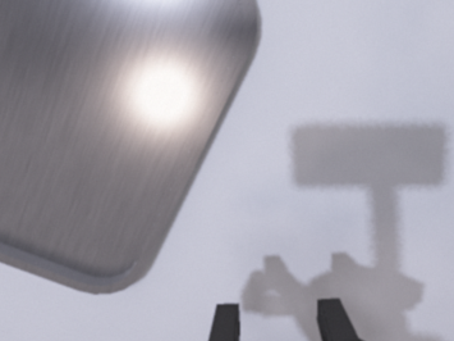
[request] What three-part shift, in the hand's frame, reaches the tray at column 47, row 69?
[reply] 0.123 m left, then 0.092 m up, then 0.089 m forward.
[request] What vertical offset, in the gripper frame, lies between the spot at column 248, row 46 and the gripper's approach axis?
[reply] 0.104 m up.
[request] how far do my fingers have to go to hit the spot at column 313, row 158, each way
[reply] 0.030 m right, then 0.037 m up, then 0.092 m forward.
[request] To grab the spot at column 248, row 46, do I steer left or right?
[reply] Left.
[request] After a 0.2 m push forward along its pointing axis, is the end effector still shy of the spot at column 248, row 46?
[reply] No.
